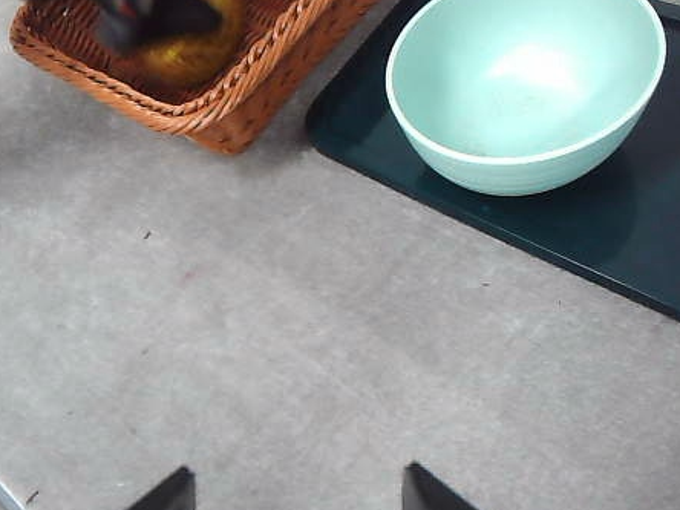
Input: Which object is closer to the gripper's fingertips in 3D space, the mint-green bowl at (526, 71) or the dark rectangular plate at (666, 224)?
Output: the dark rectangular plate
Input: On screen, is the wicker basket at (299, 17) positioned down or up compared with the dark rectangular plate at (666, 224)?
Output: up
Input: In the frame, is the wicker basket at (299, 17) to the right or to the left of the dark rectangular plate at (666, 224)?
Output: left
